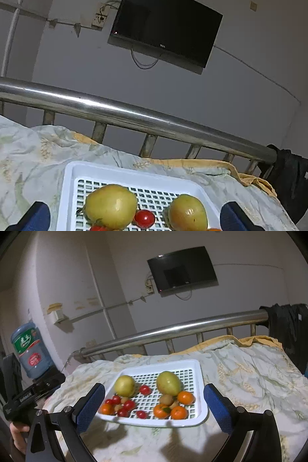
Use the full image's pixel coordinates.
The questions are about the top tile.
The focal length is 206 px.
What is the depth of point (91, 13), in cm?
121.3
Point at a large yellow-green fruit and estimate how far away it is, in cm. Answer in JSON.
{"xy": [111, 206], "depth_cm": 27.8}
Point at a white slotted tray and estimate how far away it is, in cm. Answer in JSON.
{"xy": [68, 214], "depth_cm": 27.9}
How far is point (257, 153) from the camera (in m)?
0.62
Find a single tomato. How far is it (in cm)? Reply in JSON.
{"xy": [144, 218], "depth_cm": 32.5}
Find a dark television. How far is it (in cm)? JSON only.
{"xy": [166, 24], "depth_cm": 124.4}
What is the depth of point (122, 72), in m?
1.46
